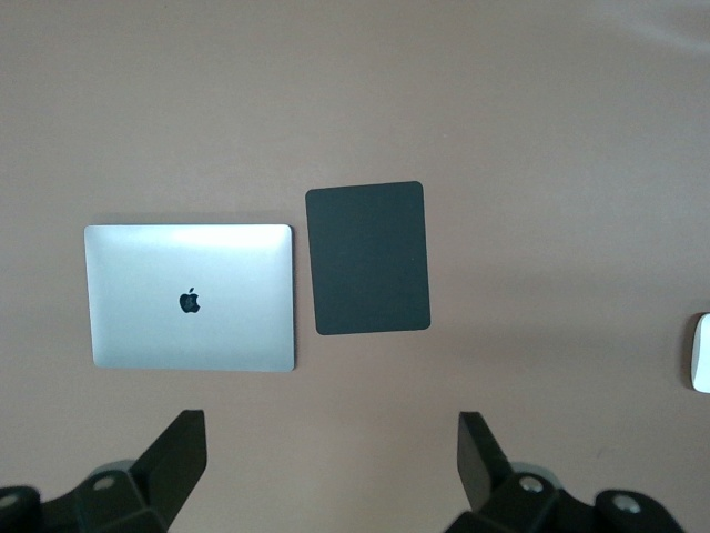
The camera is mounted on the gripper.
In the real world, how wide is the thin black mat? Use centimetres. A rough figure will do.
I'd put it at 16 cm.
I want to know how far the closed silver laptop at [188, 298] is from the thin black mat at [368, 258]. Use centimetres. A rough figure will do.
It comes to 27 cm.
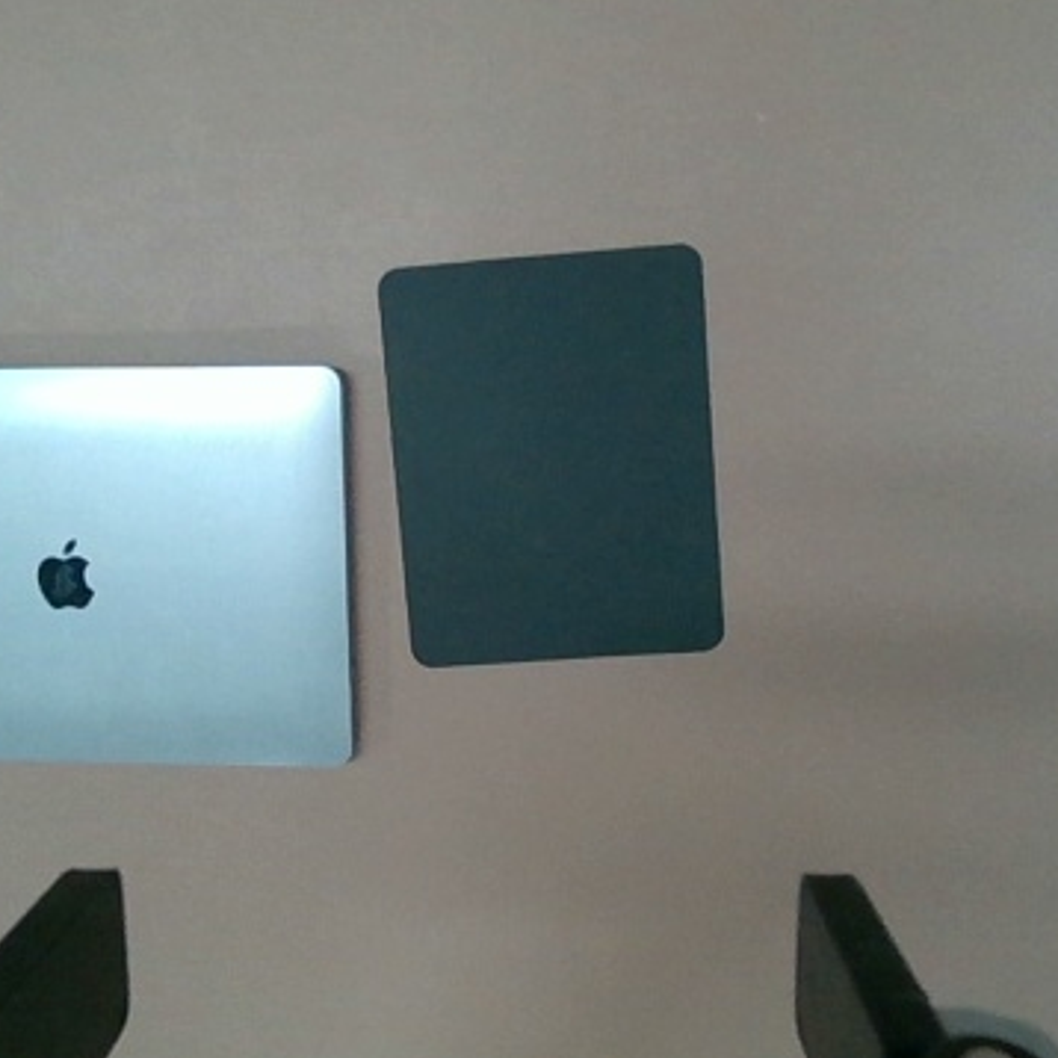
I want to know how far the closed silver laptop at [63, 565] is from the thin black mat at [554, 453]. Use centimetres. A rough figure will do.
It comes to 27 cm.
